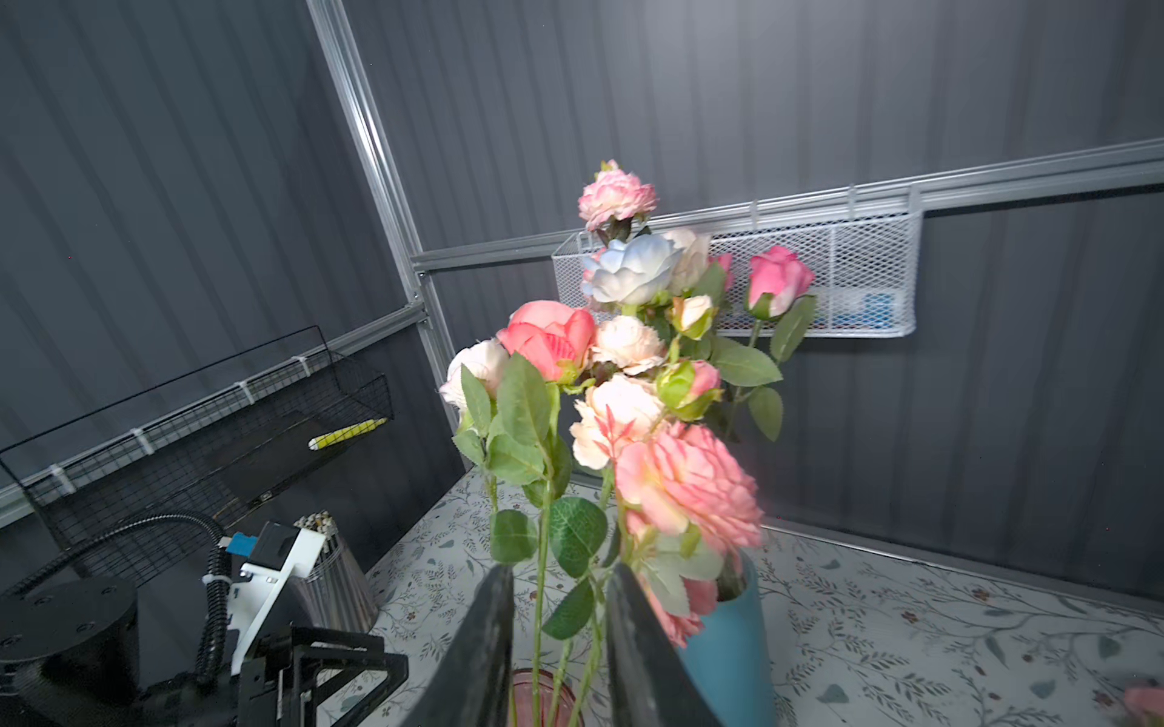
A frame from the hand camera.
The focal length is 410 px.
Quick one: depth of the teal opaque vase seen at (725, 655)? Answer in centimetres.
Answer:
Somewhere near 34.4 cm.
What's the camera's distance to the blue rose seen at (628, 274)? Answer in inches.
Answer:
The camera is 12.5 in from the blue rose seen at (628, 274).
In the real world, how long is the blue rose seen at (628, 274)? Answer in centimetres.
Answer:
That's around 7.1 cm.
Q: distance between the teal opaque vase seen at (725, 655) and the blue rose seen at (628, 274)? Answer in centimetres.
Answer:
Somewhere around 30.9 cm.
